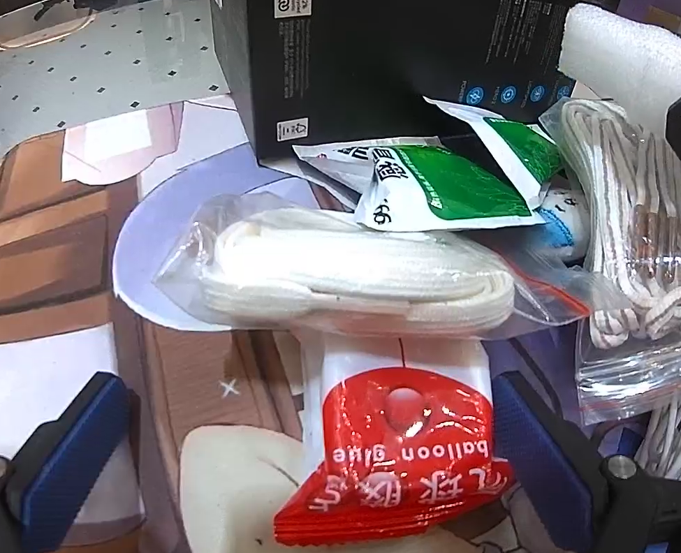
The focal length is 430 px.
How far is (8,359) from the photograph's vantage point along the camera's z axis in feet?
0.356

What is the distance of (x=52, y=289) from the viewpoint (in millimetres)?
125

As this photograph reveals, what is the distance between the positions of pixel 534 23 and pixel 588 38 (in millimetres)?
74

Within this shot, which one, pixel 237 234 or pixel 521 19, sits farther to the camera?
pixel 521 19

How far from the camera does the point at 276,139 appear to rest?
0.158m

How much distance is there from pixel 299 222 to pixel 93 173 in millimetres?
112

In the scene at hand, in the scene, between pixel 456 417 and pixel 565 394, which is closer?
pixel 456 417

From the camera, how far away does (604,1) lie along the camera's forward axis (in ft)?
3.534

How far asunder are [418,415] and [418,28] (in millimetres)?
132

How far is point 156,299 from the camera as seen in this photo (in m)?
0.129

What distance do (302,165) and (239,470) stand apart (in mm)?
117

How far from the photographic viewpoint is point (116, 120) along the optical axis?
7.03 inches

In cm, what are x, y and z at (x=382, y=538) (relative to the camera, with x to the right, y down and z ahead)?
(1.1, 6.3, 8.9)

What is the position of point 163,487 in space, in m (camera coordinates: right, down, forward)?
(-0.046, 0.057, 0.098)

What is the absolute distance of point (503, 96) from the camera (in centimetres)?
18.1

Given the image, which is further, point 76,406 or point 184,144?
point 184,144

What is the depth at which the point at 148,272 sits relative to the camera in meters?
0.134

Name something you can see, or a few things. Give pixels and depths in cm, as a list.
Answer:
- bagged white strap (348, 277): 8.9 cm
- foam block (655, 68): 8.1 cm
- red balloon-glue packet (397, 473): 8.6 cm
